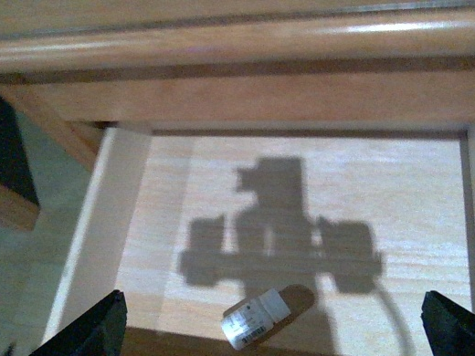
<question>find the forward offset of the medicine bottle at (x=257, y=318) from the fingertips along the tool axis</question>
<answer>About 5.7 inches.</answer>
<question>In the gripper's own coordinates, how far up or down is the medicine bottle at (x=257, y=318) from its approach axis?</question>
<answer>Approximately 5.8 inches down.</answer>
